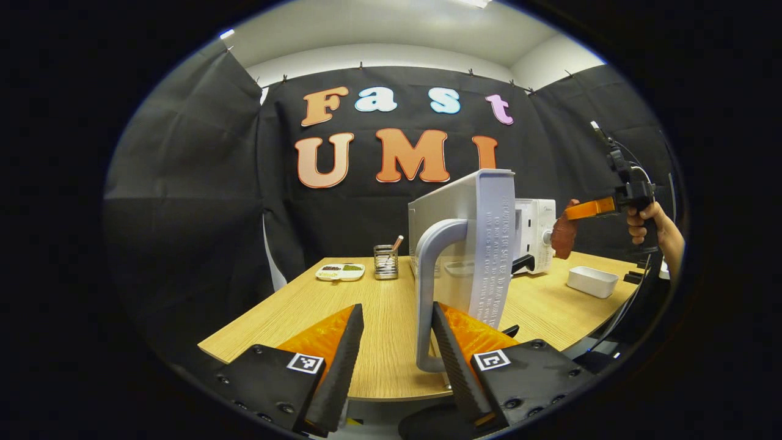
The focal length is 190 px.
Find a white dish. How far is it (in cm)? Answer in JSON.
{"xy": [330, 275], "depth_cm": 59.1}
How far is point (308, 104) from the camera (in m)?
0.834
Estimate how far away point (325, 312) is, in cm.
36.8
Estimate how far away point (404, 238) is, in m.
0.964
